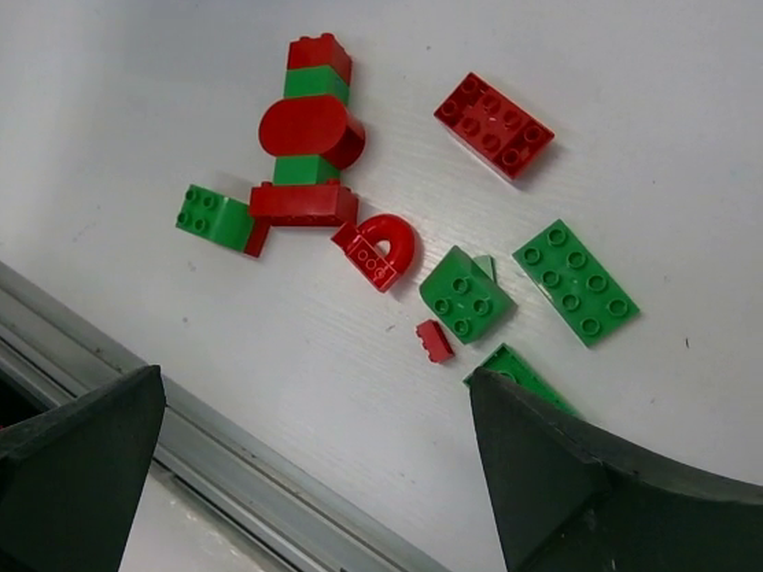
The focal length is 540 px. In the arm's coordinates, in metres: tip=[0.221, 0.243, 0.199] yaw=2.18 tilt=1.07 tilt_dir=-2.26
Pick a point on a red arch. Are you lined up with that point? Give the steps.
Red arch: pixel (379, 250)
Where the gripper would land if it went straight down: (469, 384)
Offset right in the image ≈ -0.051 m
Offset up in the image ≈ 0.083 m
Image right, in the arm's axes = (cos(yaw), sin(yaw)) = (cos(2.18), sin(2.18)) = (-0.572, 0.820)
Image up, in the arm's axes = (-sin(yaw), cos(yaw)) = (-0.820, -0.572)
Move = offset right × image right + offset up × image up = -0.051 × (-0.572, 0.820) + 0.083 × (-0.820, -0.572) = (-0.039, -0.089) m
Goal = tip + move = (0.221, 0.243) + (-0.039, -0.089) = (0.182, 0.154) m
Distance to move = √((-0.039)² + (-0.089)²) = 0.097 m
Lined up (within 0.02 m)? 0.097 ≥ 0.02, so no
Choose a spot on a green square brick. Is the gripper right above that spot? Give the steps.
Green square brick: pixel (467, 294)
Where the gripper would land if it went straight down: (469, 384)
Offset right in the image ≈ 0.007 m
Offset up in the image ≈ 0.048 m
Image right, in the arm's axes = (cos(yaw), sin(yaw)) = (cos(2.18), sin(2.18)) = (-0.572, 0.820)
Image up, in the arm's axes = (-sin(yaw), cos(yaw)) = (-0.820, -0.572)
Move = offset right × image right + offset up × image up = 0.007 × (-0.572, 0.820) + 0.048 × (-0.820, -0.572) = (-0.043, -0.022) m
Goal = tip + move = (0.221, 0.243) + (-0.043, -0.022) = (0.178, 0.221) m
Distance to move = √((-0.043)² + (-0.022)²) = 0.048 m
Lined up (within 0.02 m)? 0.048 ≥ 0.02, so no
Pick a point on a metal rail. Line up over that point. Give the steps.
Metal rail: pixel (255, 467)
Where the gripper would land if it went straight down: (469, 384)
Offset right in the image ≈ -0.151 m
Offset up in the image ≈ -0.058 m
Image right, in the arm's axes = (cos(yaw), sin(yaw)) = (cos(2.18), sin(2.18)) = (-0.572, 0.820)
Image up, in the arm's axes = (-sin(yaw), cos(yaw)) = (-0.820, -0.572)
Move = offset right × image right + offset up × image up = -0.151 × (-0.572, 0.820) + (-0.058) × (-0.820, -0.572) = (0.134, -0.091) m
Goal = tip + move = (0.221, 0.243) + (0.134, -0.091) = (0.355, 0.152) m
Distance to move = √(0.134² + (-0.091)²) = 0.162 m
Already lined up (within 0.02 m)? 0.162 ≥ 0.02, so no
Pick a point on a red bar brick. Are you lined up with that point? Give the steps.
Red bar brick: pixel (303, 203)
Where the gripper would land if it went straight down: (469, 384)
Offset right in the image ≈ -0.089 m
Offset up in the image ≈ 0.110 m
Image right, in the arm's axes = (cos(yaw), sin(yaw)) = (cos(2.18), sin(2.18)) = (-0.572, 0.820)
Image up, in the arm's axes = (-sin(yaw), cos(yaw)) = (-0.820, -0.572)
Move = offset right × image right + offset up × image up = -0.089 × (-0.572, 0.820) + 0.110 × (-0.820, -0.572) = (-0.039, -0.136) m
Goal = tip + move = (0.221, 0.243) + (-0.039, -0.136) = (0.182, 0.107) m
Distance to move = √((-0.039)² + (-0.136)²) = 0.141 m
Lined up (within 0.02 m)? 0.141 ≥ 0.02, so no
